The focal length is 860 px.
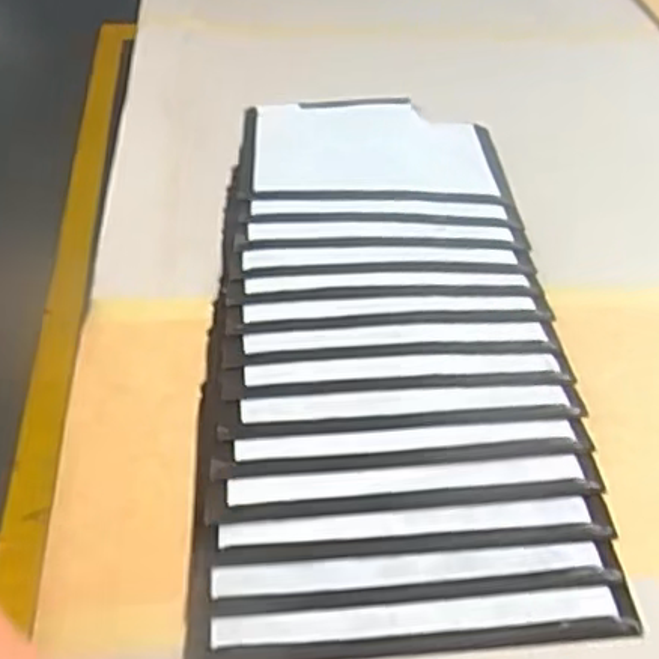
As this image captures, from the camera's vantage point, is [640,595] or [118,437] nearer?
[640,595]

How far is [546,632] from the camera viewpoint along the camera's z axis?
12.93 inches

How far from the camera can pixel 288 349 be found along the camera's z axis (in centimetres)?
42.7

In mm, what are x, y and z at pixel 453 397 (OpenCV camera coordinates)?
(58, 32, 405)

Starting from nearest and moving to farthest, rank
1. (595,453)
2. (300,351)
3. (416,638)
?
1. (416,638)
2. (595,453)
3. (300,351)

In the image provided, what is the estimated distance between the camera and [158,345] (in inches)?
17.00

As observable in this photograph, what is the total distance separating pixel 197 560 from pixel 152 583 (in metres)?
0.019

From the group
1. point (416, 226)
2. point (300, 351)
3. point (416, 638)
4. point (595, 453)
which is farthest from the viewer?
point (416, 226)

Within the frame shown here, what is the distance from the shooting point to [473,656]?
1.058 ft

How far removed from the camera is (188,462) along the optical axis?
0.384m

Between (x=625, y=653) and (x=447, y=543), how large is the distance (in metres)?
0.078

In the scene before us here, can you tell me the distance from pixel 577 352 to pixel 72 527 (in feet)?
0.830

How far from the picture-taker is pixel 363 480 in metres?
0.372

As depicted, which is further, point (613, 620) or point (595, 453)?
point (595, 453)

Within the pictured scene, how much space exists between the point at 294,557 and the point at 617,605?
12.9 centimetres

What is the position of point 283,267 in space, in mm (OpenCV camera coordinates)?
(-25, -34, 472)

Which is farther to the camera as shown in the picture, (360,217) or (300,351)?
(360,217)

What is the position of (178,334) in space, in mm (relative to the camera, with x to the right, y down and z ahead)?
(-76, 3, 437)

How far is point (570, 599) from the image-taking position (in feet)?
1.107

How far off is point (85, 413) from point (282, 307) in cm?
11.1

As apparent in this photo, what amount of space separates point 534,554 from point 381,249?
197 millimetres

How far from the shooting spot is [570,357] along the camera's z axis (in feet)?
1.425

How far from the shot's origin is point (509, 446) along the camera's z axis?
0.386 metres
